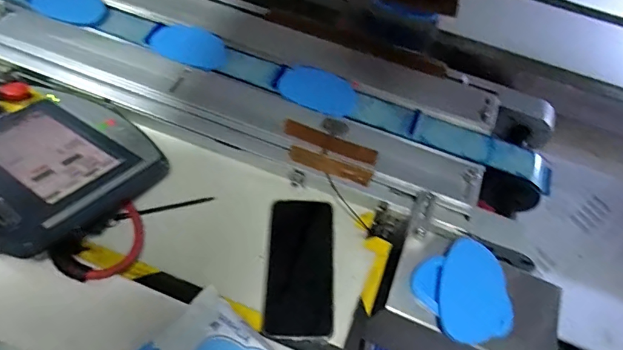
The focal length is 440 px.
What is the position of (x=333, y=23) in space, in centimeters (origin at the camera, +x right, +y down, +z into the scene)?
(3.5, -23.8, 69.8)

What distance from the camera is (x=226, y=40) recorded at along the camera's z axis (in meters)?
0.65

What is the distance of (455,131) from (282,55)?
0.866 ft

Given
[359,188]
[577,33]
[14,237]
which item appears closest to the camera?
[14,237]

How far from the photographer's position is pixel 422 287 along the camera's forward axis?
0.48 m

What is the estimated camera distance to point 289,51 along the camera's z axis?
25.05 inches

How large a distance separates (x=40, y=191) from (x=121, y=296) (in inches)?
5.36

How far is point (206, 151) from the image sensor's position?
57.4 cm

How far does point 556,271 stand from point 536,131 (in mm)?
536

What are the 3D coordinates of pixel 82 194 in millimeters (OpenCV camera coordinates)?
(-236, 20, 458)

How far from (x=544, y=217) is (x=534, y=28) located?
0.48 metres

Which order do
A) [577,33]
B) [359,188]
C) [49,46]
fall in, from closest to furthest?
[359,188], [49,46], [577,33]

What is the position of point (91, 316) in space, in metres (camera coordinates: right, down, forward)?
(-0.228, 0.147, 0.461)

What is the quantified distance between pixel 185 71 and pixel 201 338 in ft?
1.22

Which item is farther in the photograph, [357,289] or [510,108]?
[510,108]

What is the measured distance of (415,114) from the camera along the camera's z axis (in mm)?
612

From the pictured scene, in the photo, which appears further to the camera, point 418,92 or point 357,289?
point 418,92

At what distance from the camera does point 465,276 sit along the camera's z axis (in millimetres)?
475

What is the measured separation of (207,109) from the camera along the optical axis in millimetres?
592

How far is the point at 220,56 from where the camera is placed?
63.2 cm

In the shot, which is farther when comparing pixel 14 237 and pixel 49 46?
pixel 49 46

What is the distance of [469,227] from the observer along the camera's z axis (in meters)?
0.54

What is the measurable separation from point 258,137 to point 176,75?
14.5cm
